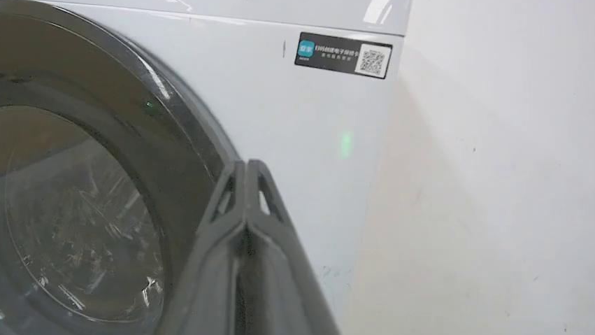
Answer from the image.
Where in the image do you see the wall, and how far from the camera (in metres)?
(445,182), 0.790 m
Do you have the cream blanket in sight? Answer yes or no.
no
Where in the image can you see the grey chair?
I can't tell, because I don't see any grey chair.
